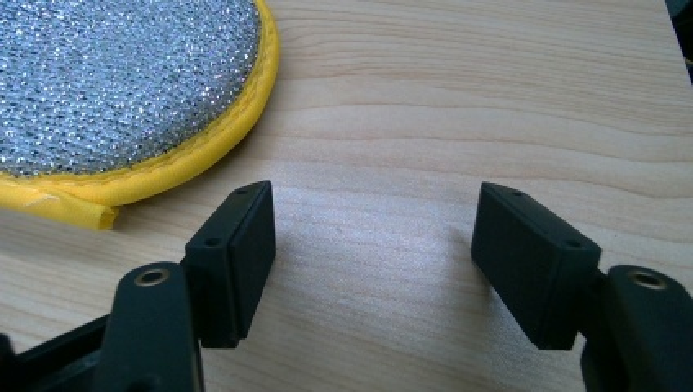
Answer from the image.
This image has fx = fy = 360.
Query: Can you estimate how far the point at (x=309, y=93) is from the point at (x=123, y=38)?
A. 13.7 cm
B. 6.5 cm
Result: B
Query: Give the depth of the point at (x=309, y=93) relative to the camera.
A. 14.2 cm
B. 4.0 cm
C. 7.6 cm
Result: A
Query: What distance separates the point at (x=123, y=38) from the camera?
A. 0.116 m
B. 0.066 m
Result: A
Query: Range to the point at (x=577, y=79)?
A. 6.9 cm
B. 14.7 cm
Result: B
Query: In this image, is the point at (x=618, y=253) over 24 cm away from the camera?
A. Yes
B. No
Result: B
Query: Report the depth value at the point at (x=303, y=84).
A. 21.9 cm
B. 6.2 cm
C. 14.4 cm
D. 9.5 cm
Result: C
